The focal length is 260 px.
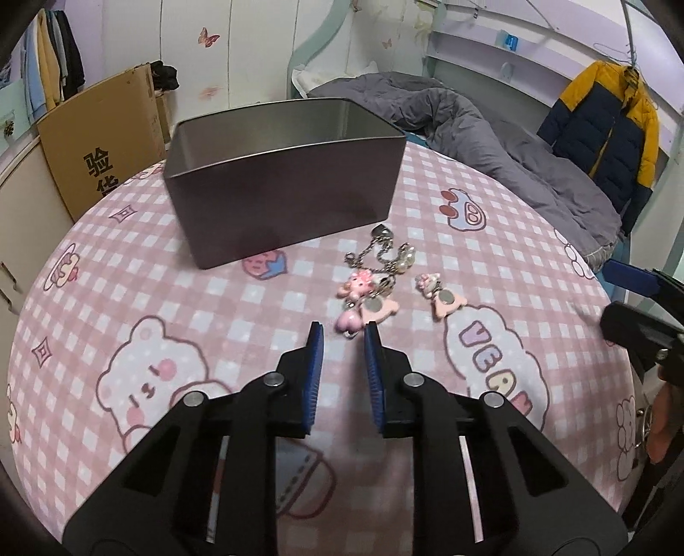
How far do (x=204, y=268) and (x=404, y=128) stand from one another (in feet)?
3.92

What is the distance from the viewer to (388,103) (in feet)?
3.48

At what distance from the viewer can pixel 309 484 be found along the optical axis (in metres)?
0.08

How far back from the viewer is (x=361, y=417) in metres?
0.10

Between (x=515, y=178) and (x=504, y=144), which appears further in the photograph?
(x=504, y=144)

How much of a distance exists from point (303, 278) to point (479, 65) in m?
2.03

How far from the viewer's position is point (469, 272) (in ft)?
0.56

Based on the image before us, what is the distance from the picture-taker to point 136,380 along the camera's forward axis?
0.10 metres

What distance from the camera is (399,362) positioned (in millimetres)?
88

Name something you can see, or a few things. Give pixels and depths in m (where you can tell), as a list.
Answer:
- pink checked tablecloth [171, 300]: 0.131 m
- separate pink charm [440, 295]: 0.150 m
- open grey metal tin [282, 171]: 0.127 m
- cardboard box [103, 141]

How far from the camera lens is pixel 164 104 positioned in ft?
2.83

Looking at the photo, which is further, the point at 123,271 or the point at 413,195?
the point at 413,195

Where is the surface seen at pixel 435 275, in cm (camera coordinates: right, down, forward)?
(5.8, 0.8, 16.3)

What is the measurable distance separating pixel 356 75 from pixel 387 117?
0.75 meters

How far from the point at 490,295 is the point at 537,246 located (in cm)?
10.4

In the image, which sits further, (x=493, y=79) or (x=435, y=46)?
(x=435, y=46)

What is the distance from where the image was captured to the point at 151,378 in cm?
9.9

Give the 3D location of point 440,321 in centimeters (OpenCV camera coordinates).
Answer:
(5.5, 3.3, 14.2)
